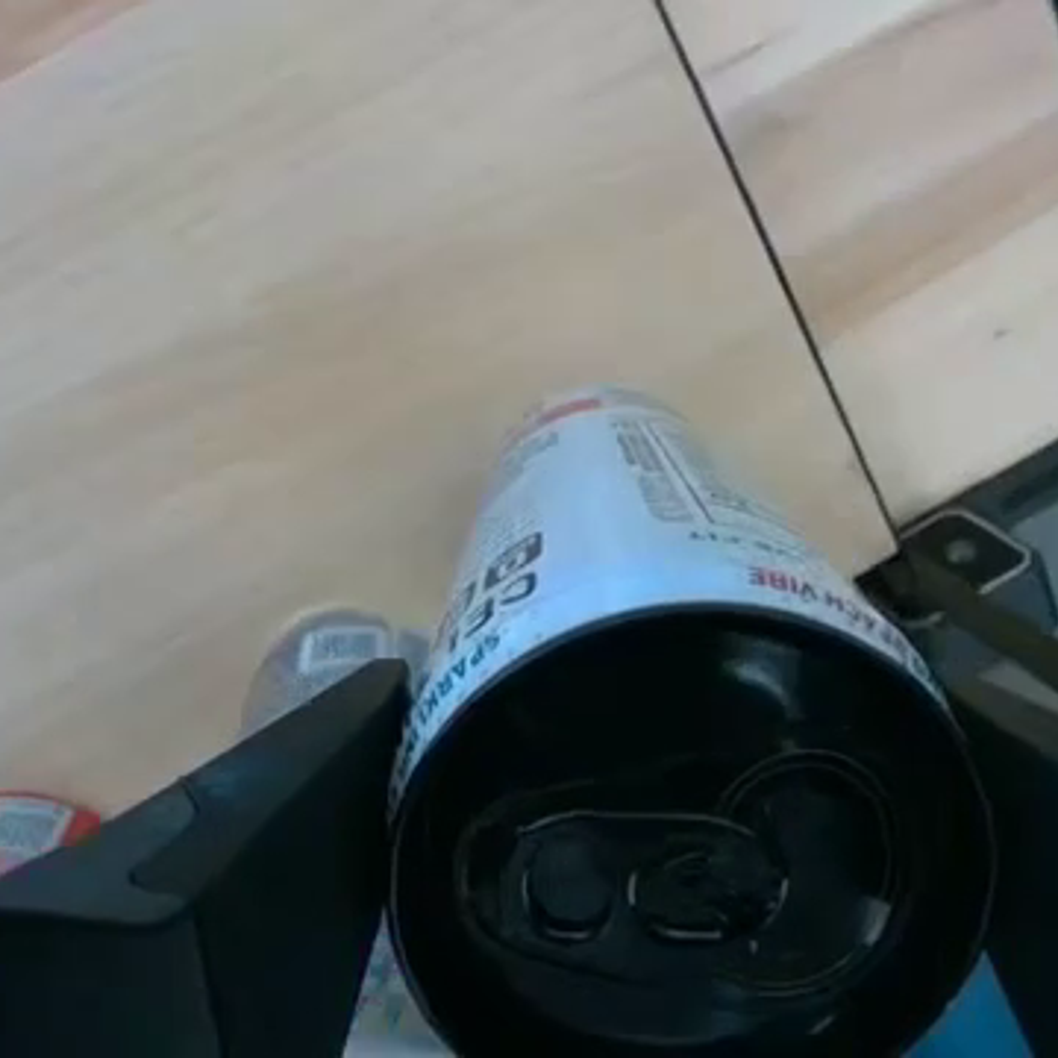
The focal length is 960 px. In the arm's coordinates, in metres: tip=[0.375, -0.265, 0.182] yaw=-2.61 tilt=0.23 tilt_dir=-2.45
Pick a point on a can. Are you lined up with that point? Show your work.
Can: pixel (692, 880)
Going straight down, the gripper lands at: (666, 704)
Offset right in the image ≈ -0.006 m (measured parallel to the ground, though from here the point appears right of the landing spot)
Offset up in the image ≈ -0.002 m
Image right, in the arm's axes = (cos(yaw), sin(yaw)) = (cos(-2.61), sin(-2.61)) = (-0.862, -0.507)
Image up, in the arm's axes = (-sin(yaw), cos(yaw)) = (0.507, -0.862)
Move = offset right × image right + offset up × image up = -0.006 × (-0.862, -0.507) + (-0.002) × (0.507, -0.862) = (0.004, 0.005) m
Target = tip + move = (0.375, -0.265) + (0.004, 0.005) = (0.379, -0.260) m
Length of the move = √(0.004² + 0.005²) = 0.006 m
Lined up (within 0.02 m)? 0.006 < 0.02, so yes
